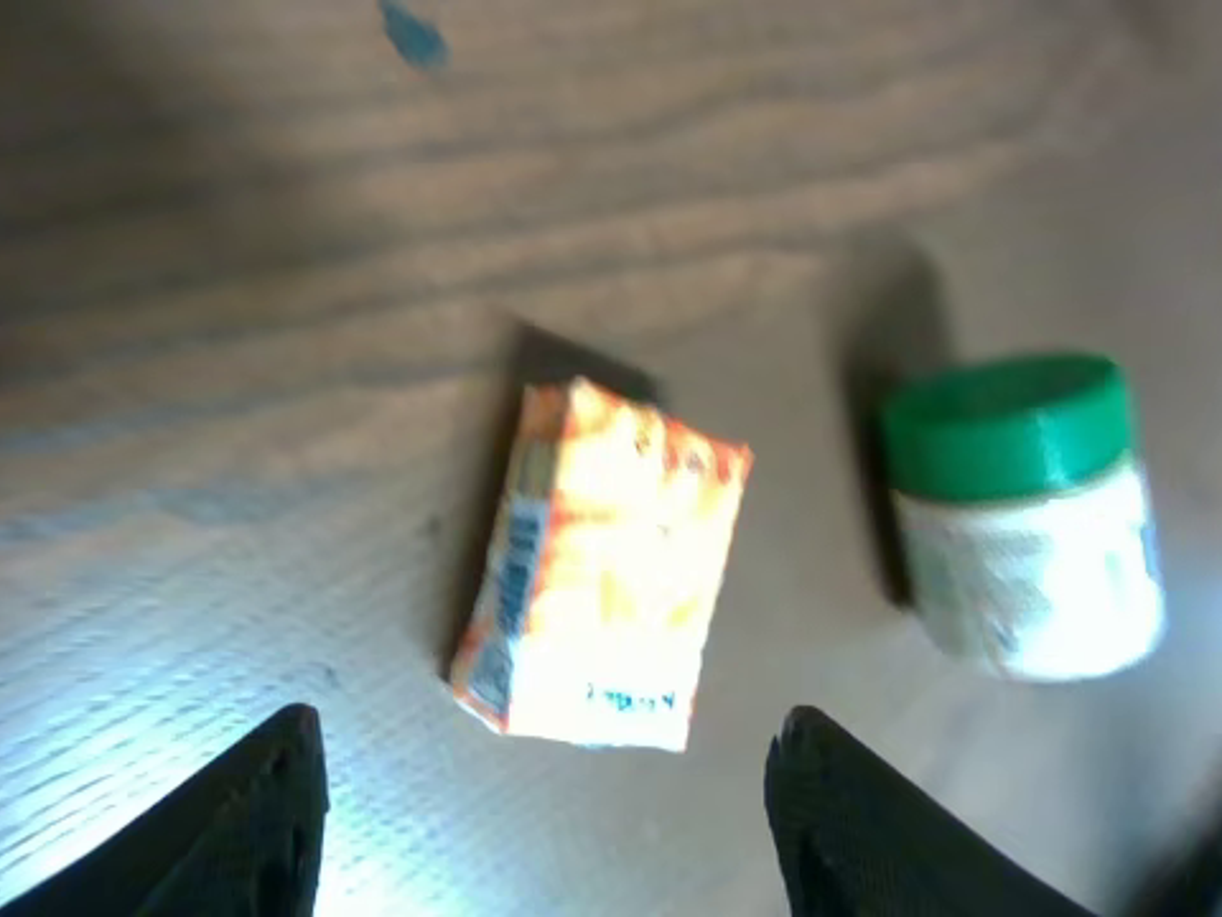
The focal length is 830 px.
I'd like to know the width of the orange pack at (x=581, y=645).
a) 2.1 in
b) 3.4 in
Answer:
a
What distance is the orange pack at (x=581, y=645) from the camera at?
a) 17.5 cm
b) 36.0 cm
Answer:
a
